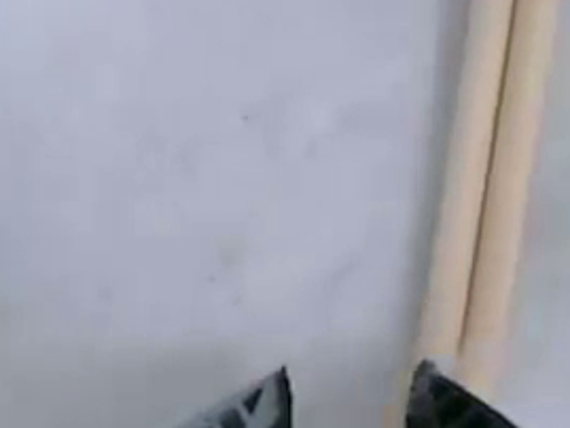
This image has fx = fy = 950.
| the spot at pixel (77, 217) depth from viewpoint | 15 cm |
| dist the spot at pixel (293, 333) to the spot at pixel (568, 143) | 5 cm |
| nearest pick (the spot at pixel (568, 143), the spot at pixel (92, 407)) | The spot at pixel (568, 143) |
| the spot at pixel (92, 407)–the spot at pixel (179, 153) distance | 4 cm |
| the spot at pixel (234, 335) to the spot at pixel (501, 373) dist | 4 cm |
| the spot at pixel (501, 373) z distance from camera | 13 cm |
